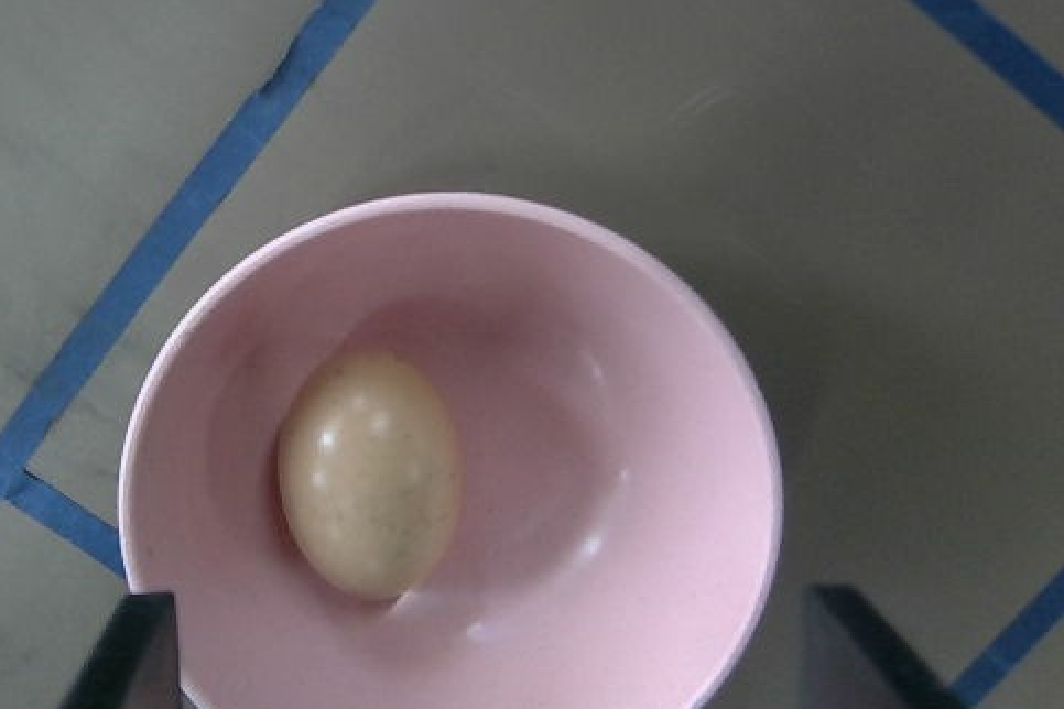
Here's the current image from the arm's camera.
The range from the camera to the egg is 0.238 metres.
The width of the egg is 0.044 metres.
